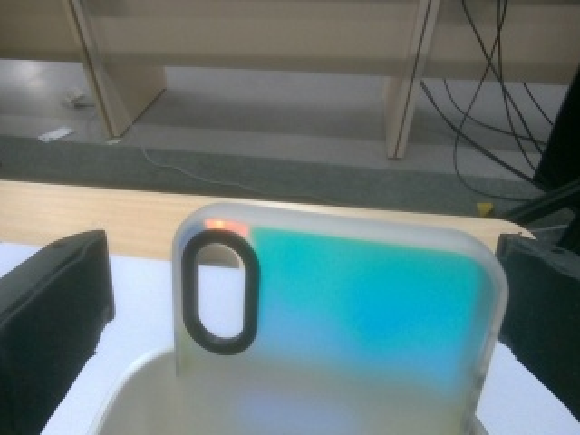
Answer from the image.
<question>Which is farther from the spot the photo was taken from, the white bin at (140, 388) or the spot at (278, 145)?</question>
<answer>The spot at (278, 145)</answer>
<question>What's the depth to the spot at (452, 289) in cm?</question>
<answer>Approximately 7.7cm</answer>
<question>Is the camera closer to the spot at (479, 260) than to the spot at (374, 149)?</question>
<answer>Yes</answer>
